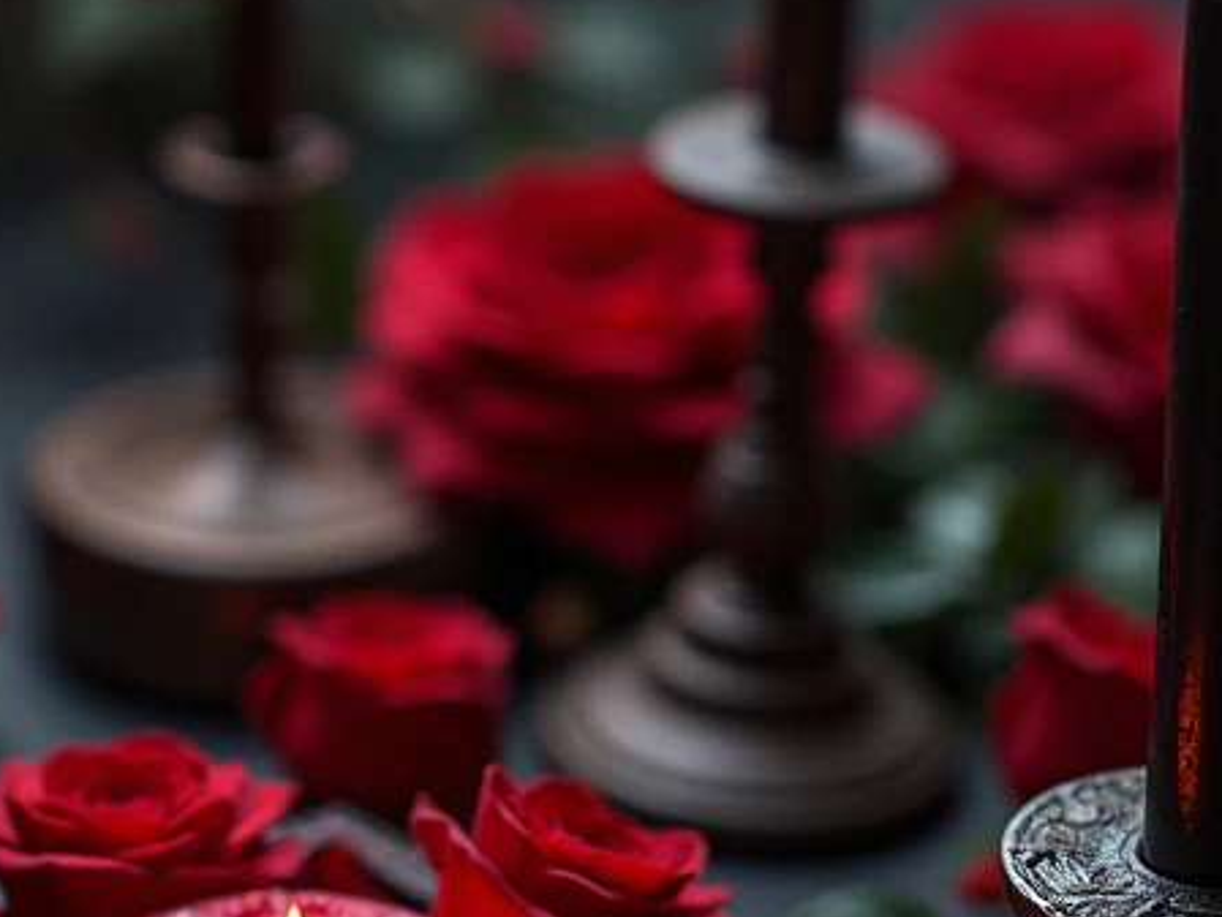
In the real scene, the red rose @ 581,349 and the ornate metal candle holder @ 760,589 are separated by 0.060 metres, point to point.
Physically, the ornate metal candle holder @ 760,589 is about 0.128 metres in length.
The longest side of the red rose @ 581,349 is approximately 0.104 metres.
